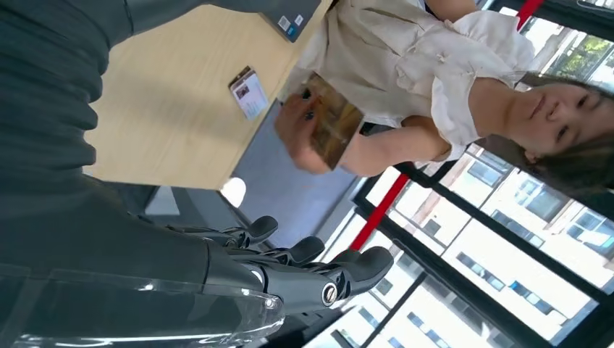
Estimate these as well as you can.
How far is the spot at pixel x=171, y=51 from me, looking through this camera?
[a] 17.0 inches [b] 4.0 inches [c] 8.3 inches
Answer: a
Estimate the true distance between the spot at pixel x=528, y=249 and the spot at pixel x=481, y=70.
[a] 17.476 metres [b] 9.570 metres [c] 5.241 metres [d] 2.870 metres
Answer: d
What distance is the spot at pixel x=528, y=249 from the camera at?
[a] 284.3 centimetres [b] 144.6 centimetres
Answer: a
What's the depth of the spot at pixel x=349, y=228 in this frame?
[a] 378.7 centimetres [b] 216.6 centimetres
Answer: a
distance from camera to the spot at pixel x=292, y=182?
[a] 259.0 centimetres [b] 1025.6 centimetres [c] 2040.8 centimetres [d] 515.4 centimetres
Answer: a
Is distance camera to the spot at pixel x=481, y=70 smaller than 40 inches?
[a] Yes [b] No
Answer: a
